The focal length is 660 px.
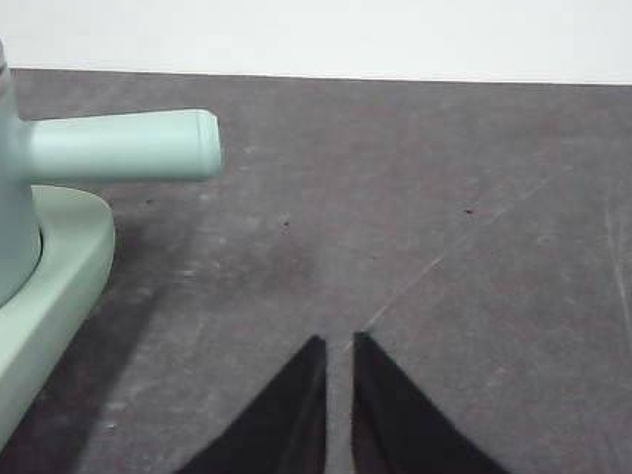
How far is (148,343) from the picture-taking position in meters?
0.34

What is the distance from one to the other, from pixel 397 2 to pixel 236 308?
0.42 metres

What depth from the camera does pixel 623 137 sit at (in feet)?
1.86

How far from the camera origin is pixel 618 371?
321 millimetres

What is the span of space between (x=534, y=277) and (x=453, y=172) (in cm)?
14.2

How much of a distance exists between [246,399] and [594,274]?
8.58 inches

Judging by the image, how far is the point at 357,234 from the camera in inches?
16.97

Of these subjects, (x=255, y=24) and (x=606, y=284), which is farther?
(x=255, y=24)

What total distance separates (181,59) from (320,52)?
0.495 ft

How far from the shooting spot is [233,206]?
463 millimetres

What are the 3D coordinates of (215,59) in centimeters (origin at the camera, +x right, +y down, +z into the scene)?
(-10.8, -19.2, 71.0)

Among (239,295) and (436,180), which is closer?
(239,295)

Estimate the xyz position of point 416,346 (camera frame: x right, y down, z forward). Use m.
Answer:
(0.051, 0.055, 0.339)

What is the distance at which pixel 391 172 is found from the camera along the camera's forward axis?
0.51m

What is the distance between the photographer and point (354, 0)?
66.5 centimetres

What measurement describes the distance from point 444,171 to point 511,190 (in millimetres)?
55

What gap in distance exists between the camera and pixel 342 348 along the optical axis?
338mm

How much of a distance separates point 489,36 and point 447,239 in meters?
0.34

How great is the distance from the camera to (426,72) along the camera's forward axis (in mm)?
695

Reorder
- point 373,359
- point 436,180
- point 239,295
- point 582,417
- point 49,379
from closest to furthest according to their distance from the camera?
point 373,359, point 582,417, point 49,379, point 239,295, point 436,180

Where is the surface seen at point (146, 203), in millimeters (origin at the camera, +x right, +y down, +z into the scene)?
(-118, -23, 467)

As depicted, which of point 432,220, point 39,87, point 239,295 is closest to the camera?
point 239,295
